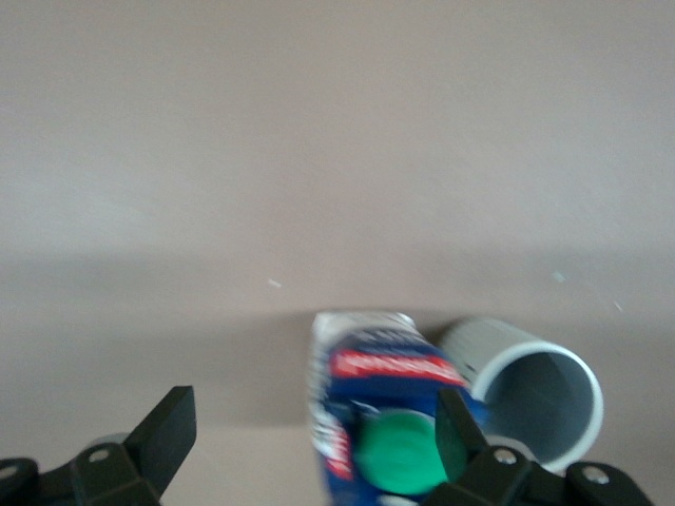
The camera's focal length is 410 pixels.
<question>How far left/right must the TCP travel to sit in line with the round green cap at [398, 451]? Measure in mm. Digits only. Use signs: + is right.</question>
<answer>37</answer>
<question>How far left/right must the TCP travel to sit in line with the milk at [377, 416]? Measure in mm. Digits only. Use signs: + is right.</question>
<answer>28</answer>
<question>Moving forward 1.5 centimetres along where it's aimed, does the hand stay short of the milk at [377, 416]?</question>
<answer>yes</answer>
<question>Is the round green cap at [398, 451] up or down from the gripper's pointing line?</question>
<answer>down</answer>
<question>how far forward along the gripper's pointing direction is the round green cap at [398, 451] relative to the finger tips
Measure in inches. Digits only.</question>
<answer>0.8</answer>
